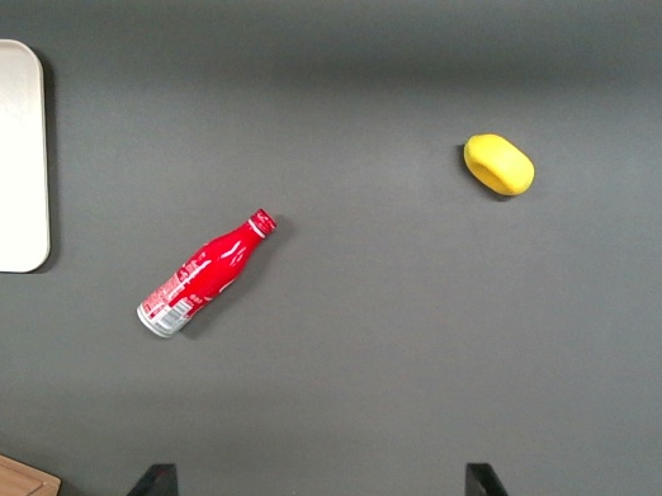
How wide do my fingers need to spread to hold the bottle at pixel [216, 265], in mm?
50 mm
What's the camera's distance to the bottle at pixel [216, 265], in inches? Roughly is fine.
About 21 in from the camera.
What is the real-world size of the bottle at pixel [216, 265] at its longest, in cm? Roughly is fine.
Best guess, 18 cm.
